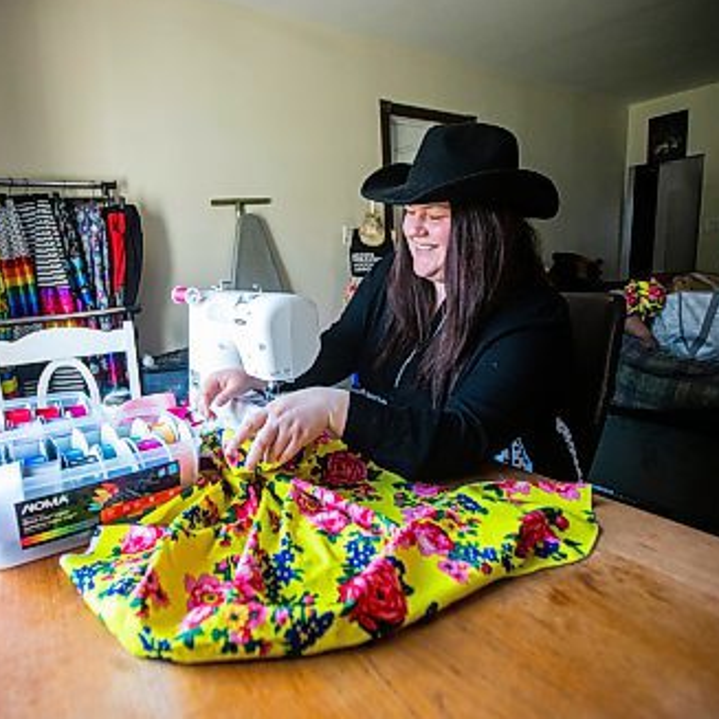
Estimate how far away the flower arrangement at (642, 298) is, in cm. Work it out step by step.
Endpoints: (622, 294), (666, 294)
Actual size ≈ 18.8 cm
Apparent size = 666 - 622 = 44 px
Focal length ≈ 530 px
Distance from the camera = focal length × actual size / apparent size = 530 × 18.8 / 44 = 226.5 cm
